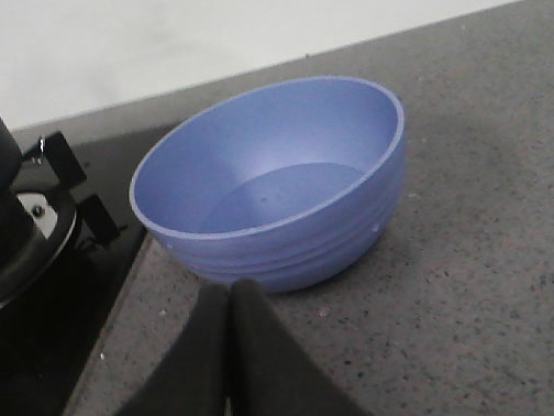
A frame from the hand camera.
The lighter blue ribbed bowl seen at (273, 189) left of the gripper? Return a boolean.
False

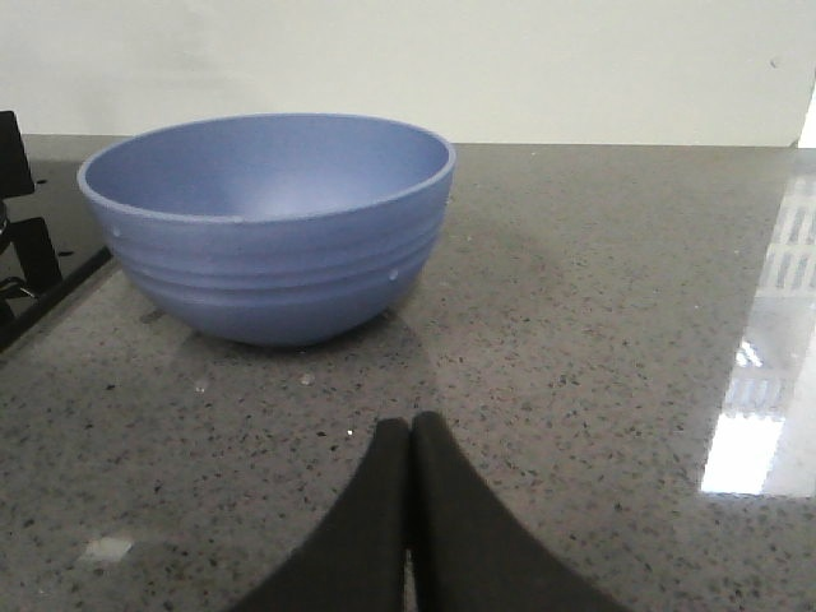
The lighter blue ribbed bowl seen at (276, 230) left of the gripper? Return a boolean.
True

